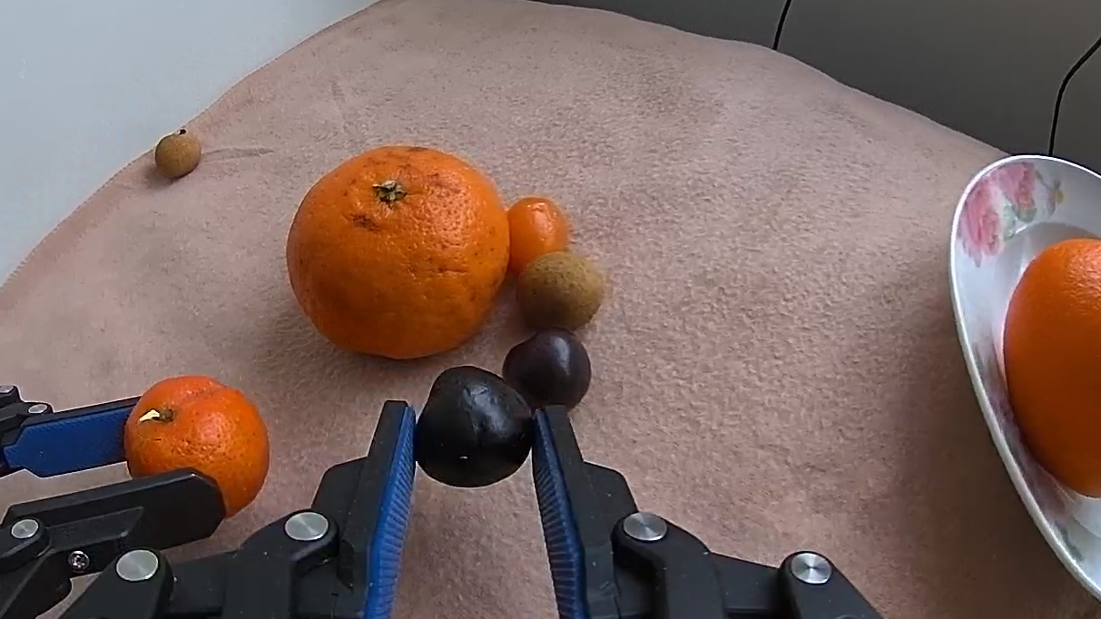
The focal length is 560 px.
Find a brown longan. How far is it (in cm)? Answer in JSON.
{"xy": [560, 289], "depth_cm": 16.8}
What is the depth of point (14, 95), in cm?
23.1
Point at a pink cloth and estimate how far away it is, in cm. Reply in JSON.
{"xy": [737, 215], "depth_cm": 19.4}
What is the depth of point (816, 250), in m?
0.173
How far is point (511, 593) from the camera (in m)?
0.127
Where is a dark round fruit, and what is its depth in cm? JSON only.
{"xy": [474, 437], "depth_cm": 11.6}
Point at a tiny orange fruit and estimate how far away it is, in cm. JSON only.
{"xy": [539, 230], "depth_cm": 18.9}
